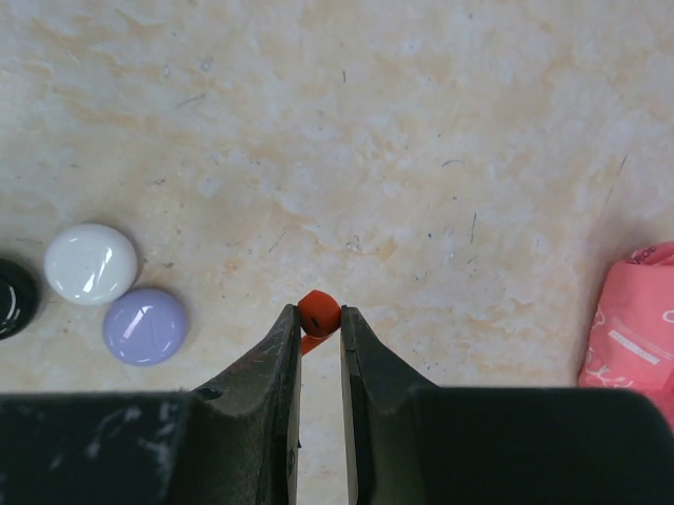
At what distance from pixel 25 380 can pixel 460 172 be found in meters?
0.332

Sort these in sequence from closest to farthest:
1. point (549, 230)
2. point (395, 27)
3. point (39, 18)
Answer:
point (39, 18) < point (395, 27) < point (549, 230)

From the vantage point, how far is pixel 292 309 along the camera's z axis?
0.135m

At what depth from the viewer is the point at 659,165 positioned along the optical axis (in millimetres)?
378

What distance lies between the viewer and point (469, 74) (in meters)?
0.312

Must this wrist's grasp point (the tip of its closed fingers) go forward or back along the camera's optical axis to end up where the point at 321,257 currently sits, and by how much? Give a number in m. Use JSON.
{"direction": "forward", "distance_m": 0.151}

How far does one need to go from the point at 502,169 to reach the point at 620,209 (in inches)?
5.29

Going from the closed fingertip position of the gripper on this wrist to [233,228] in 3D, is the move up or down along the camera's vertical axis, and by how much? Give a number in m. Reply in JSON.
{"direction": "up", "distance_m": 0.038}

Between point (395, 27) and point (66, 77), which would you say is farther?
point (395, 27)

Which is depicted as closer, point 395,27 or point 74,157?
point 74,157

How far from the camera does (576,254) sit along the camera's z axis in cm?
36.5

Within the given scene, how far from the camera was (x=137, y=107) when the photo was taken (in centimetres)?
25.3

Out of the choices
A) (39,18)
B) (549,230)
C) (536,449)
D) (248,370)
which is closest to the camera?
(536,449)

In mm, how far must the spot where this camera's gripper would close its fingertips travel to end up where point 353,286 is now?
162

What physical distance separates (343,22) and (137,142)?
15.9cm

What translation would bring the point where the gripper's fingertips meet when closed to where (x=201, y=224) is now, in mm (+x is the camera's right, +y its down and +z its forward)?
(-86, -41, 124)

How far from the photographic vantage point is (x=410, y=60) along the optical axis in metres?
0.297

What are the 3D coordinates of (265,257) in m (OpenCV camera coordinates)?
(-0.049, 0.001, 0.288)

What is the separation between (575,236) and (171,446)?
0.401 meters

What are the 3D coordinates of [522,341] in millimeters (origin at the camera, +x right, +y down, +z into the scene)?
(164, 75, 362)

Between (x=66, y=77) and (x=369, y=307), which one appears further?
(x=369, y=307)

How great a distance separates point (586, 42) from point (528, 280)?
0.664 ft

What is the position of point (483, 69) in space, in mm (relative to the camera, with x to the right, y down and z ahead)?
(113, -143, 314)

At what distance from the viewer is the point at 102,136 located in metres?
0.250

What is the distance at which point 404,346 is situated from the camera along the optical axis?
12.96 inches

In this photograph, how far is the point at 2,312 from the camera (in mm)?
229

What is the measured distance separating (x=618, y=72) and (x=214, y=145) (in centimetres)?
34.3
